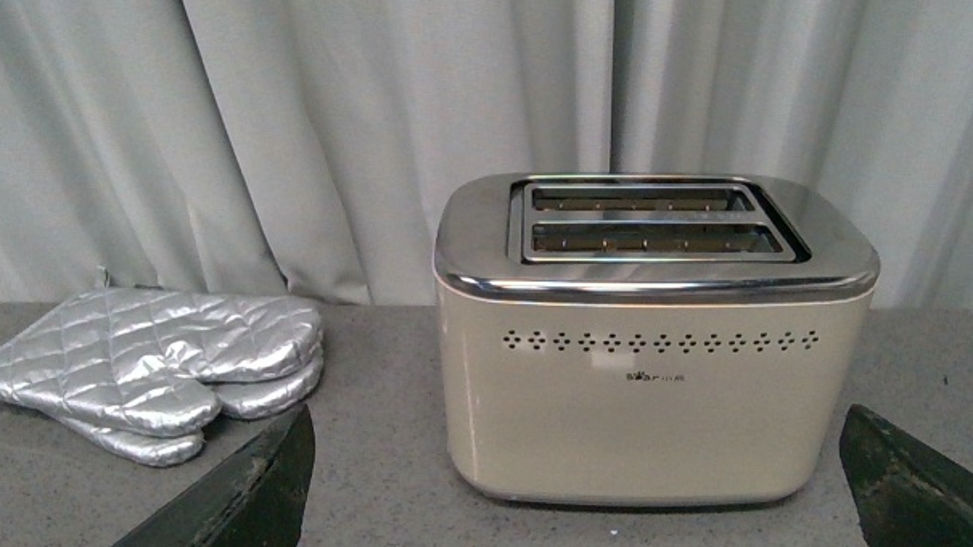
Operator: Which way is the toaster at (648, 333), left or right of the gripper jaws?
Robot: right
Operator: How much farther forward along the gripper's axis is the toaster at (648, 333) than the fingertips in metres?
Robot: 0.201 m
